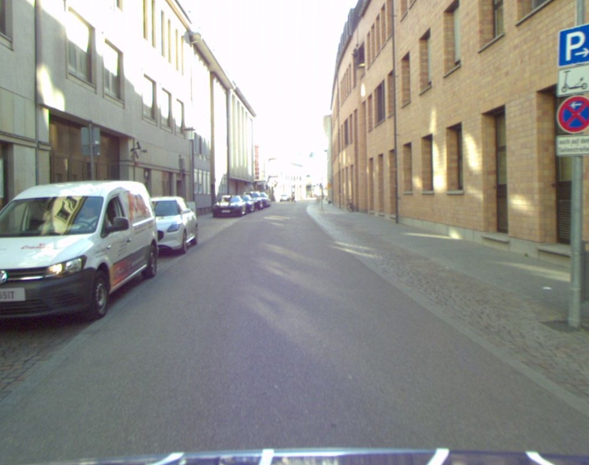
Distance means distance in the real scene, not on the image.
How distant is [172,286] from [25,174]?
5.85 m

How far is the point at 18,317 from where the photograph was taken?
5.60m

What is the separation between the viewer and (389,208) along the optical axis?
26269 millimetres

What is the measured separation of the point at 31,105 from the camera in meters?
12.4

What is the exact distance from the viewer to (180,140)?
29.2 meters

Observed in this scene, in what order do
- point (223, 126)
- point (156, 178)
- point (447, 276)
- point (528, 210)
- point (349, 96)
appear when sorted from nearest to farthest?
1. point (447, 276)
2. point (528, 210)
3. point (156, 178)
4. point (349, 96)
5. point (223, 126)

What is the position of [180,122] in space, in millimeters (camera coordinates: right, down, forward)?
(-6808, -6491, 29539)

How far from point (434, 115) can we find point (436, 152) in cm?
134

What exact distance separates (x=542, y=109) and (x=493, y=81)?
2.50m

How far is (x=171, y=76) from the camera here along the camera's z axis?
27.1 m

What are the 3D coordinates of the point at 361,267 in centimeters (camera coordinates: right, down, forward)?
(142, 73, 1149)

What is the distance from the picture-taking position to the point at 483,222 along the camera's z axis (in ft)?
45.7

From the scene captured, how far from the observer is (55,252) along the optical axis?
20.2 ft

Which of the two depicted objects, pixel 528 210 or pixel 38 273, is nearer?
pixel 38 273

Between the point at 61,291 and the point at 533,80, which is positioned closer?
the point at 61,291

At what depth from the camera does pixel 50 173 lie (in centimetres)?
1437

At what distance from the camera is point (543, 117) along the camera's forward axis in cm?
1073

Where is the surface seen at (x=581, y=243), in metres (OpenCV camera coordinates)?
(5.10, 0.15, 9.55)

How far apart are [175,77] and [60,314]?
2446 centimetres

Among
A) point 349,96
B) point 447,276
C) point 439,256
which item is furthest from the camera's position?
point 349,96

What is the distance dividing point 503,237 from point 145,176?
15189 mm

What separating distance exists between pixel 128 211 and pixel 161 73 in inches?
744

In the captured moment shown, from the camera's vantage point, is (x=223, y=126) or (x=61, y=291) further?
(x=223, y=126)
